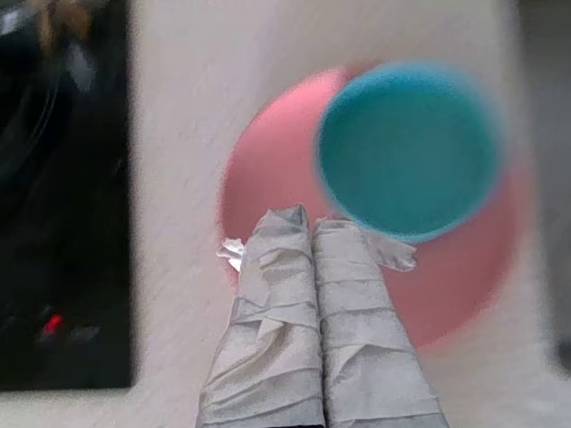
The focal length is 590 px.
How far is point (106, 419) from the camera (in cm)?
42.9
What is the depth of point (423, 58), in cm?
41.8
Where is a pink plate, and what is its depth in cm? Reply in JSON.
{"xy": [444, 292], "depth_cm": 38.2}
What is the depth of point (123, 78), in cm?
45.3
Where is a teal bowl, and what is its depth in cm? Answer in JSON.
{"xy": [408, 138], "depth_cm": 37.9}
